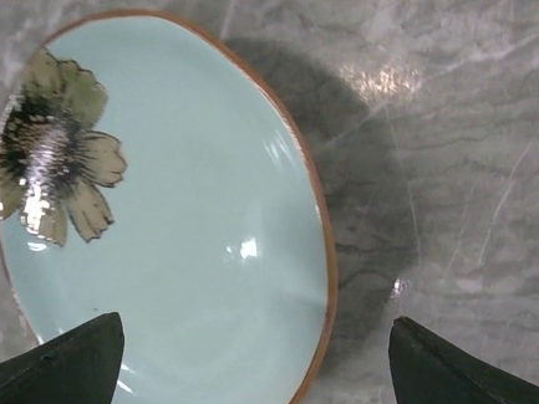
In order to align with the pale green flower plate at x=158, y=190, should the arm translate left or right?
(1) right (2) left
2
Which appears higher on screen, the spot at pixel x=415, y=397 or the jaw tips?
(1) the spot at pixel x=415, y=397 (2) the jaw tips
2
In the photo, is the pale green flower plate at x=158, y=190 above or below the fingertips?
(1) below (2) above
2
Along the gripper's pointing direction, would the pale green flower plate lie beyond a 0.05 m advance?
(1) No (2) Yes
2
